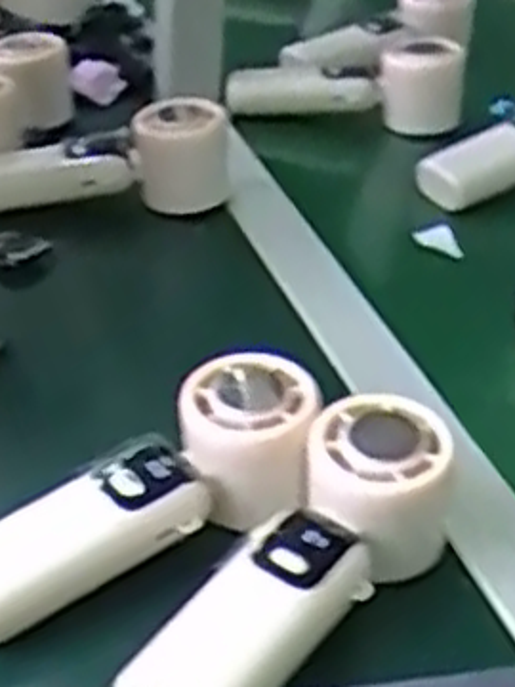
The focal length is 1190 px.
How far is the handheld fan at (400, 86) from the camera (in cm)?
84.7
